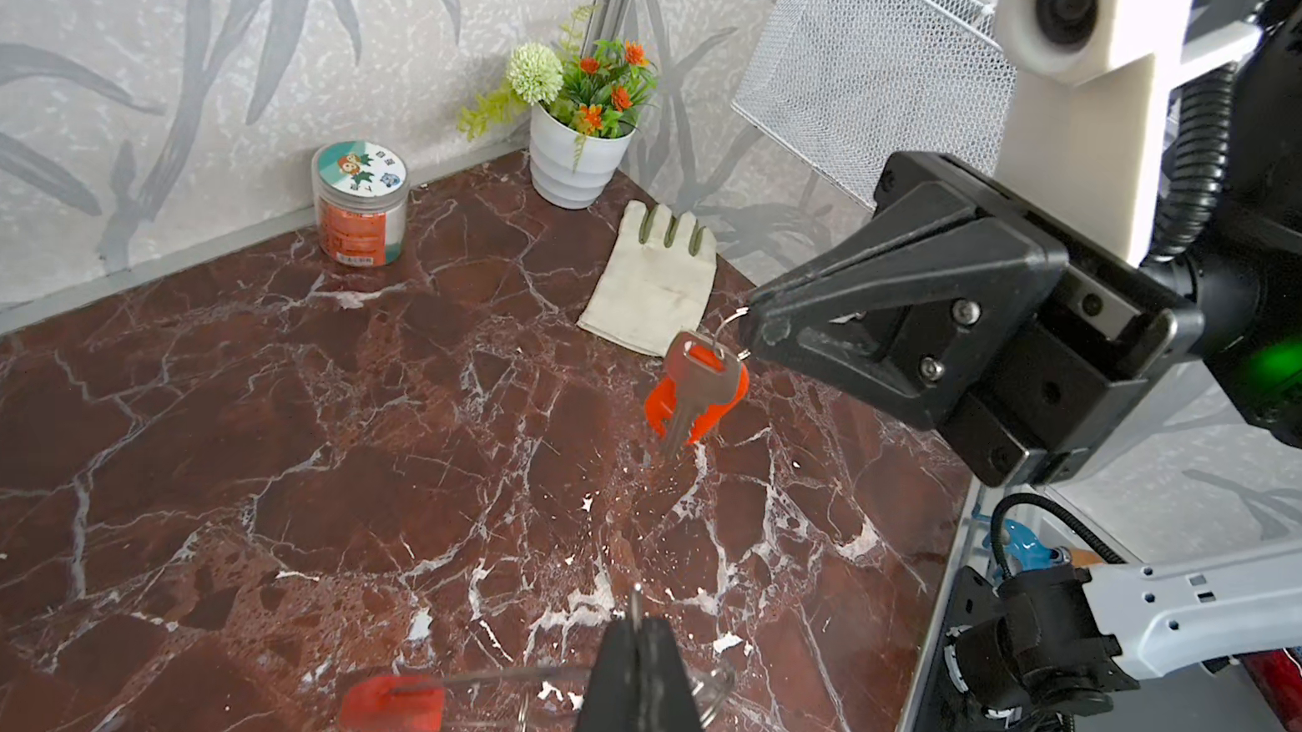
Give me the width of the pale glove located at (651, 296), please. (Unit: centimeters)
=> It measures about 13.2 cm.
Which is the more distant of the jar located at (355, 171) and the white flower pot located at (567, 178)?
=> The white flower pot sits farther back.
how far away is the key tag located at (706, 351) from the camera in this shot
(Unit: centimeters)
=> Its depth is about 16.7 cm.
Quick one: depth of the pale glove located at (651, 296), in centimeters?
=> The pale glove located at (651, 296) sits about 68.2 cm away.
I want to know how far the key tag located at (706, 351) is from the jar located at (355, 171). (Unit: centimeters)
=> Best guess: 48.3 cm.
